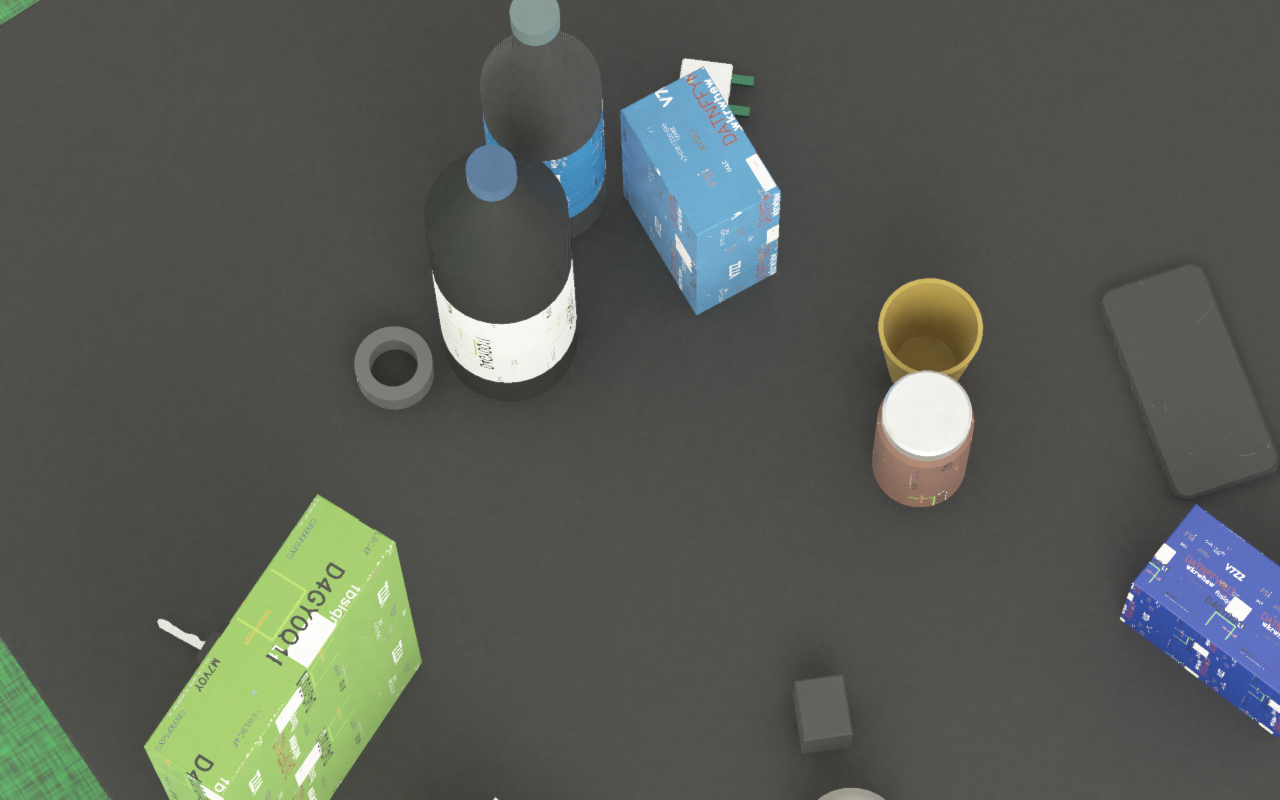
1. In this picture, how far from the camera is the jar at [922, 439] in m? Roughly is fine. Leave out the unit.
2.8
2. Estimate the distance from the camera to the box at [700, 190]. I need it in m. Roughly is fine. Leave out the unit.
2.8
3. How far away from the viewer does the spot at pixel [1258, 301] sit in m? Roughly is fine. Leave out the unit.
3.0
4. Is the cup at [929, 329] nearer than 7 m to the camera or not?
yes
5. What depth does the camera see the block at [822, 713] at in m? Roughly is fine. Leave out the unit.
2.8
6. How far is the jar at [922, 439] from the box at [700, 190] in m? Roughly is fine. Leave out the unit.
0.2
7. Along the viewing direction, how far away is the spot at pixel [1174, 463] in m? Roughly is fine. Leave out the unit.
2.9
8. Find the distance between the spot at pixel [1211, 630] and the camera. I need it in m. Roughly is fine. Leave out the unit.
2.8
